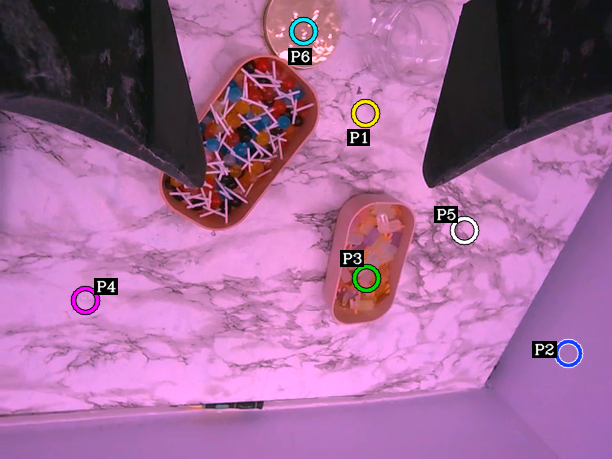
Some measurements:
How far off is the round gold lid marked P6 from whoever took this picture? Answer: around 38.8 cm
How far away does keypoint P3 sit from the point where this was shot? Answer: around 53.9 cm
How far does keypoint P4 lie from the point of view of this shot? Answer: around 44.5 cm
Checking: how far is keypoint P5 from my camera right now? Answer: around 60.0 cm
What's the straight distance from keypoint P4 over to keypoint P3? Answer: around 36.5 cm
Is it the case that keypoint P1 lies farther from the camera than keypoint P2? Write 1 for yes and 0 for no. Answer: 0
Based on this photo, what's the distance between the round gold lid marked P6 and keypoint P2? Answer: around 76.2 cm
